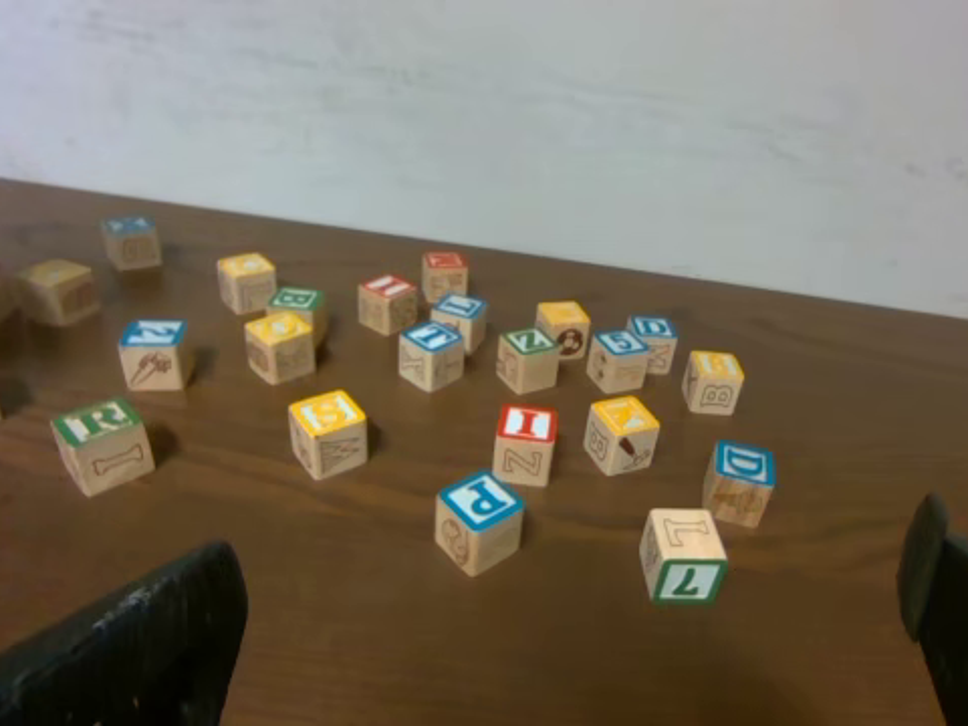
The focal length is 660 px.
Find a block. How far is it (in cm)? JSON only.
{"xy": [478, 505], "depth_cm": 29.3}
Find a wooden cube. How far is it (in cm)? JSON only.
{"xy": [101, 436], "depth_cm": 29.6}
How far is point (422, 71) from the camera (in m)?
0.541
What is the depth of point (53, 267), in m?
0.417
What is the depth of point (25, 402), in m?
0.353
